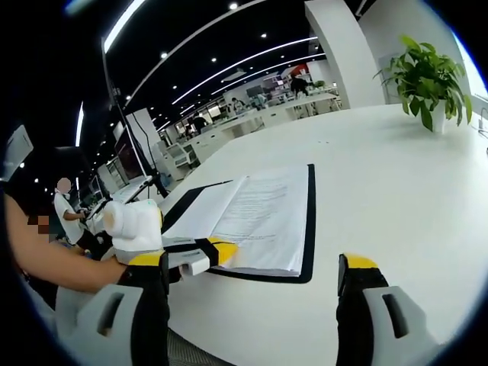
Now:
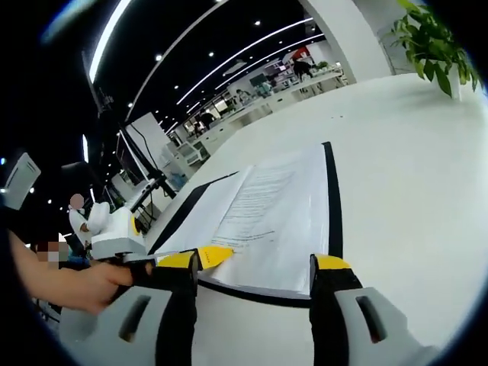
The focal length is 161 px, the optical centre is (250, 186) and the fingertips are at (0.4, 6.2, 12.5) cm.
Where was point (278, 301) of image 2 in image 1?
[273, 279]
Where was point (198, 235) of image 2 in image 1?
[196, 231]
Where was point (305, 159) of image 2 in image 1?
[291, 177]
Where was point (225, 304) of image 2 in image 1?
[229, 284]
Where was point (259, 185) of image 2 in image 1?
[253, 194]
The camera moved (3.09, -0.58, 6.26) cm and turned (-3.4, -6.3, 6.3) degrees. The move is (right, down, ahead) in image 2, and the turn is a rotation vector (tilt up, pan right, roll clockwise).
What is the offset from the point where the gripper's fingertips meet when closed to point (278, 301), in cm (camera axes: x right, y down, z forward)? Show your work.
Match in image 1: (273, 279)
Lens distortion: too large to triangulate
Estimated depth ≈ 13.2 cm
Right of the camera ≈ 2.9 cm
Down from the camera ≈ 11.7 cm
Offset = (right, down, depth) - fingertips = (2.9, 11.7, 13.2) - (0.4, 6.2, 12.5) = (2.5, 5.5, 0.7) cm
Between the fingers? no
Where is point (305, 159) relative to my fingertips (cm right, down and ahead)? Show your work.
Match in image 1: (291, 177)
Lens distortion: small
Corrected for the turn = (291, 177) rotated by (3.4, 6.3, -6.3) degrees = (309, 161)
Disparity in x = 309 - 305 = 4 px, too small to triangulate
Estimated depth ≈ 30.2 cm
Right of the camera ≈ 10.8 cm
Down from the camera ≈ -5.3 cm
Offset = (right, down, depth) - fingertips = (10.8, -5.3, 30.2) - (0.4, 6.2, 12.5) = (10.4, -11.5, 17.7) cm
Between the fingers? no
